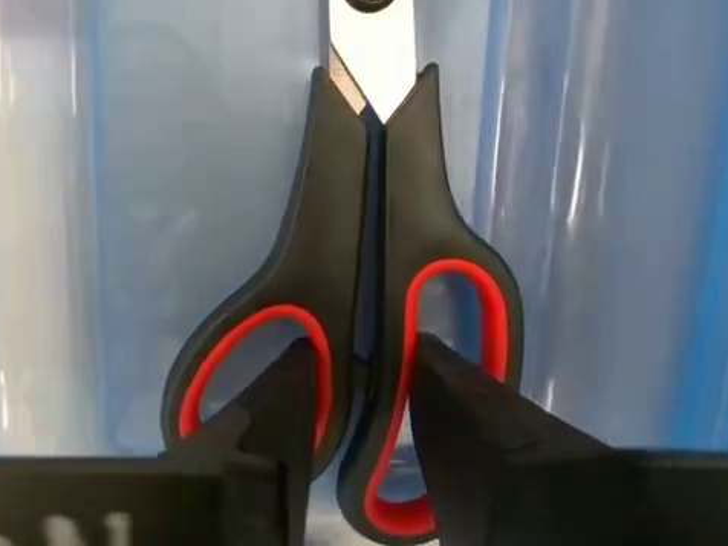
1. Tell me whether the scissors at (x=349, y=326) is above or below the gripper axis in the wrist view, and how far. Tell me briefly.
Should be 1.0cm up.
